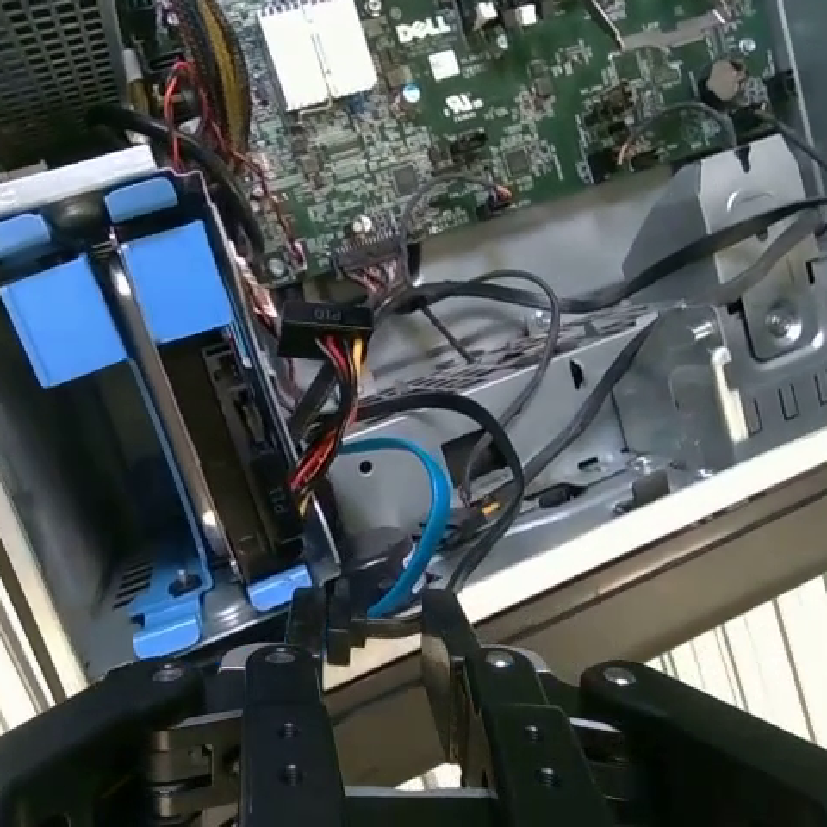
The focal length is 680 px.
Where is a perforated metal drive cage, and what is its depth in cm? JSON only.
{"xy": [37, 61], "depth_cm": 21.1}
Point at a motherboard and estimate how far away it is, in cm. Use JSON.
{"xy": [507, 93], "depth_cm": 33.0}
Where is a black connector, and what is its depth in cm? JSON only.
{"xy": [304, 319], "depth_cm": 17.1}
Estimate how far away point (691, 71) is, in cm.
35.1
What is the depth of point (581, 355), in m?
0.26
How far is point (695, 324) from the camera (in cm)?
20.3
